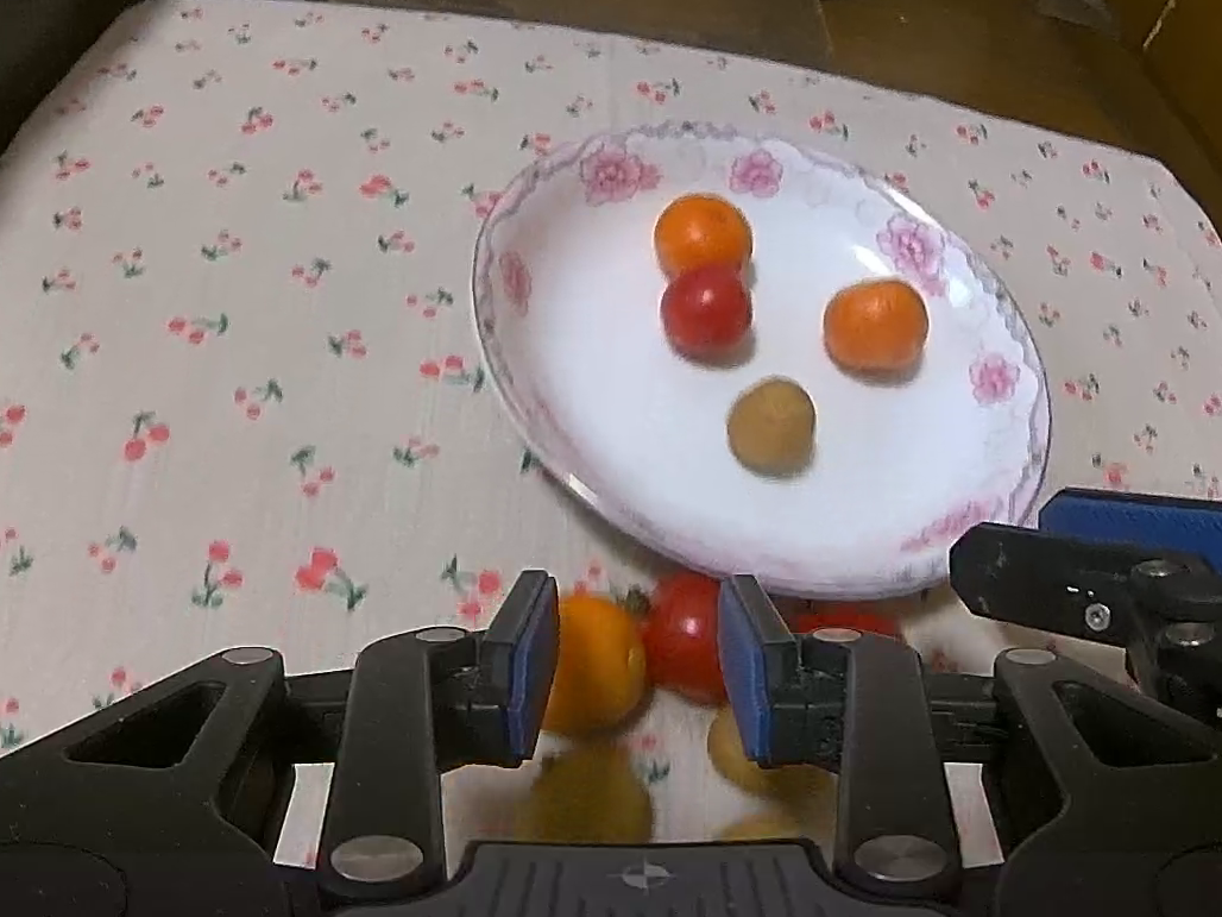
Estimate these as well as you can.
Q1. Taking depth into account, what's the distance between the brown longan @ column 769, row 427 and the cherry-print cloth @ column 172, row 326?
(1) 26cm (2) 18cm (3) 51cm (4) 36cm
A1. 2

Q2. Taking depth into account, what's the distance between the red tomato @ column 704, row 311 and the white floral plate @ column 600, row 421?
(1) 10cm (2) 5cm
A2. 2

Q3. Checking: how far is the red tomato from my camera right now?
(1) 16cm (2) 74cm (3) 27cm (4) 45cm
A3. 3

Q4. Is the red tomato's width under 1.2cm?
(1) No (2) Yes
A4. 1

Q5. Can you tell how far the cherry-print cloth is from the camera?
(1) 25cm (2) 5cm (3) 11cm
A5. 1

